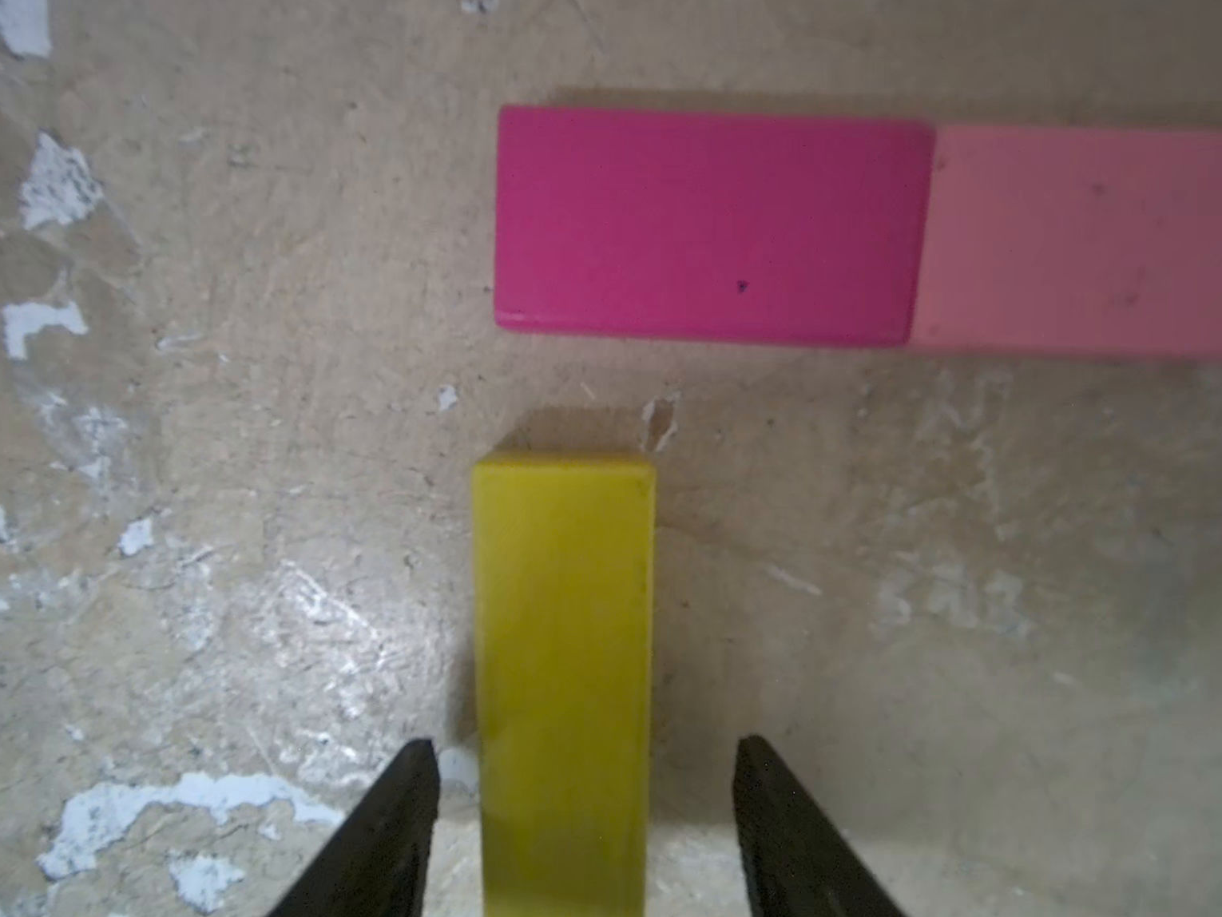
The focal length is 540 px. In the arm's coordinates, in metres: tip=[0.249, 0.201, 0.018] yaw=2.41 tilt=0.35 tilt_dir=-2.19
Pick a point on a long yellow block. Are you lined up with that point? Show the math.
Long yellow block: pixel (560, 513)
Spot straight below the gripper: (582, 770)
Gap right in the image ~ -0.004 m
Gap up in the image ~ 0.045 m
Image right, in the arm's axes = (cos(yaw), sin(yaw)) = (cos(2.41), sin(2.41)) = (-0.744, 0.668)
Image up, in the arm's axes = (-sin(yaw), cos(yaw)) = (-0.668, -0.744)
Move = gap right * image right + gap up * image up = -0.004 * (-0.744, 0.668) + 0.045 * (-0.668, -0.744) = (-0.027, -0.036) m
Goal = tip + move = (0.249, 0.201) + (-0.027, -0.036) = (0.222, 0.165) m
Distance to move = sqrt((-0.027)**2 + (-0.036)**2) = 0.045 m
Lined up (within 0.02 m)? 0.045 >= 0.02, so no
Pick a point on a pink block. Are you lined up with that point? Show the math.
Pink block: pixel (1103, 240)
Spot straight below the gripper: (582, 770)
Gap right in the image ~ 0.072 m
Gap up in the image ~ 0.082 m
Image right, in the arm's axes = (cos(yaw), sin(yaw)) = (cos(2.41), sin(2.41)) = (-0.744, 0.668)
Image up, in the arm's axes = (-sin(yaw), cos(yaw)) = (-0.668, -0.744)
Move = gap right * image right + gap up * image up = 0.072 * (-0.744, 0.668) + 0.082 * (-0.668, -0.744) = (-0.108, -0.013) m
Goal = tip + move = (0.249, 0.201) + (-0.108, -0.013) = (0.141, 0.188) m
Distance to move = sqrt((-0.108)**2 + (-0.013)**2) = 0.109 m
Lined up (within 0.02 m)? 0.109 >= 0.02, so no
